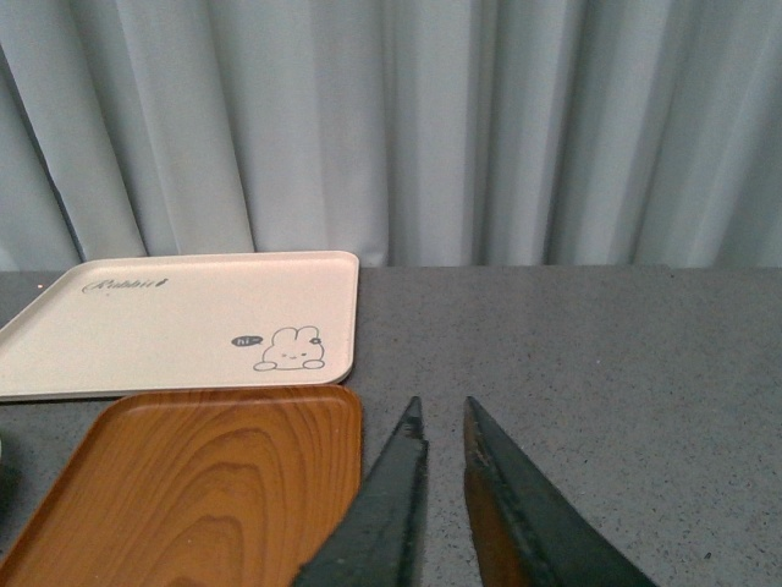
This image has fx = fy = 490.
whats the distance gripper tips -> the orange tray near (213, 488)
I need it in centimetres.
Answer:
I estimate 30.9 cm.
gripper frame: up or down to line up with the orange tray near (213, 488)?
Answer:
Move down.
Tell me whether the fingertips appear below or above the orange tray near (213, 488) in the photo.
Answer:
In the photo, the fingertips are above the orange tray near (213, 488).
